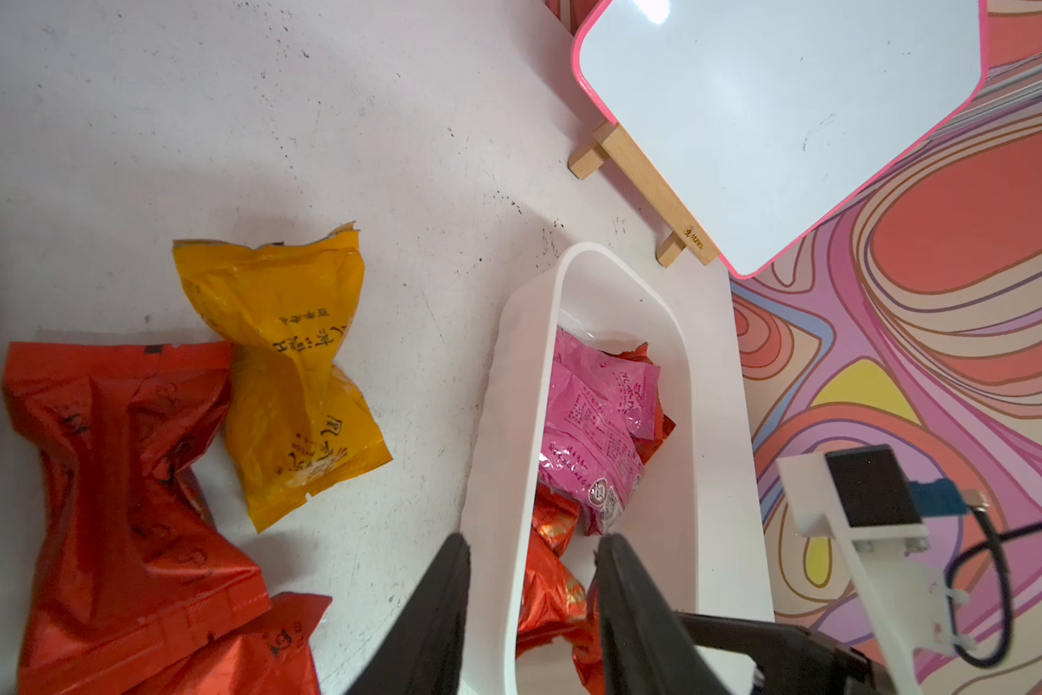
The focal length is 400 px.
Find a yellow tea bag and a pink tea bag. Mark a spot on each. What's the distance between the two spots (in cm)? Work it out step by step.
Yellow tea bag: pixel (273, 296), depth ≈ 13.1 cm
Pink tea bag: pixel (624, 381), depth ≈ 28.0 cm
Offset across the image ≈ 15.5 cm
Depth offset = 28.0 - 13.1 = 14.9 cm
Distance = √(offset across the image² + depth offset²) = √(15.5² + 14.9²) = 21.5 cm
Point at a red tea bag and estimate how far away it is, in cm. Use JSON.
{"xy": [145, 586], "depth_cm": 11.5}
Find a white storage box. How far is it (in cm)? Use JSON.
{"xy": [588, 296], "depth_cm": 30.8}
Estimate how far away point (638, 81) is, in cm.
32.2
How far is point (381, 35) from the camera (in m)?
0.249
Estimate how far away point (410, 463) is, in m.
0.207
